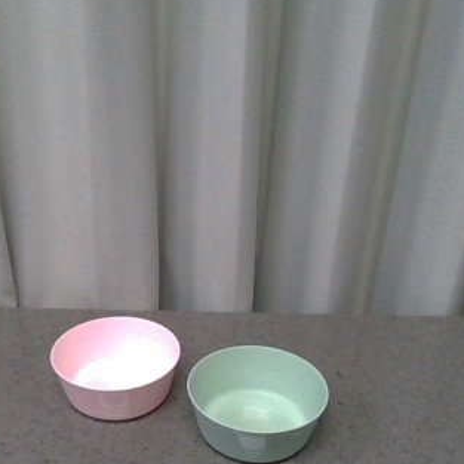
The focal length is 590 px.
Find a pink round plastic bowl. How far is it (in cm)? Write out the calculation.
Location: (111, 362)
Opposite edges: (52, 368), (174, 368)
Span in pixels = 174 − 52 = 122 px
True span ≈ 11.3 cm
Distance = focal length × true span ÷ span in pixels = 590 × 11.3 ÷ 122 = 54.6 cm
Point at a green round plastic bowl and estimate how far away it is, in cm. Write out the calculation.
Location: (257, 398)
Opposite edges: (193, 404), (326, 404)
Span in pixels = 326 − 193 = 133 px
True span ≈ 11.4 cm
Distance = focal length × true span ÷ span in pixels = 590 × 11.4 ÷ 133 = 50.6 cm
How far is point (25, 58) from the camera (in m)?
0.576
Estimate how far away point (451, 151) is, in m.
0.624
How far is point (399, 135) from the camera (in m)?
0.644
